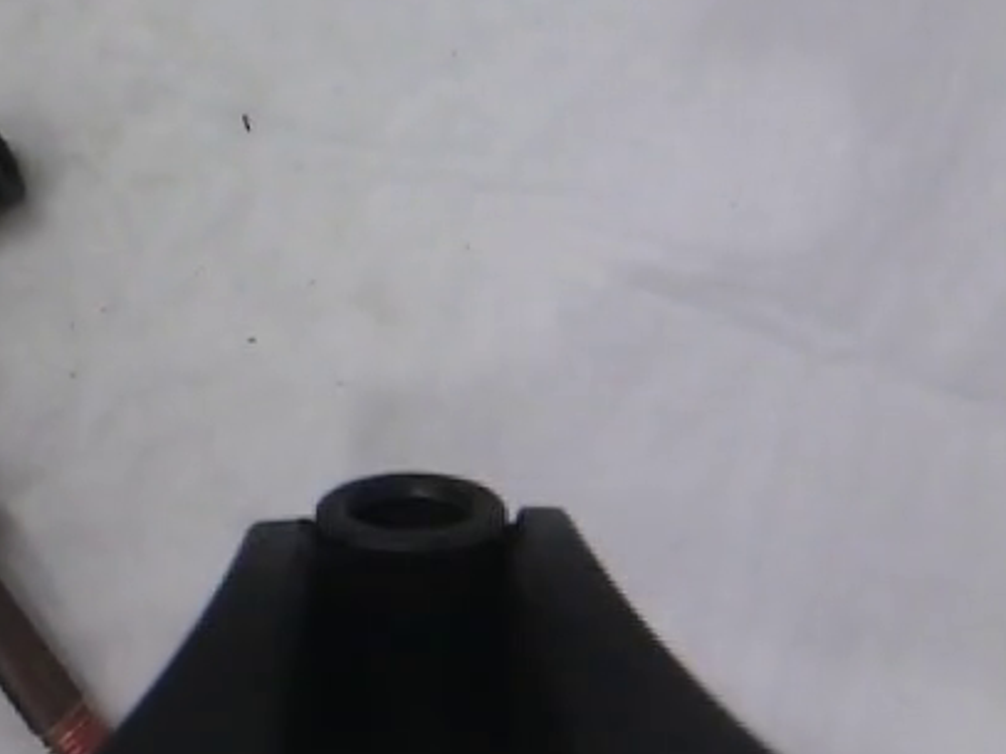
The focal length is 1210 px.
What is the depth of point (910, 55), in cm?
21.7
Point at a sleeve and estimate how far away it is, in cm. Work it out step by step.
Location: (411, 695)
Endpoints: (319, 681), (507, 683)
Span in the image = sqrt((507 - 319)^2 + (683 - 681)^2) = 188 px
Actual span ≈ 1.6 cm
Distance from the camera = focal length * actual span / span in the image = 1210 * 1.6 / 188 = 10.3 cm
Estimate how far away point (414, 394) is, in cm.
21.1
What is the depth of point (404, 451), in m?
0.210
